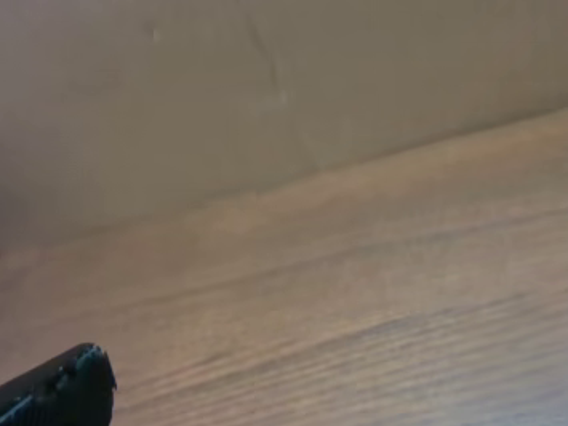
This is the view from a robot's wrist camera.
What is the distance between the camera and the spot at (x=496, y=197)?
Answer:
Roughly 0.493 metres
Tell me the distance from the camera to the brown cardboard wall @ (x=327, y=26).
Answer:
Roughly 0.533 metres
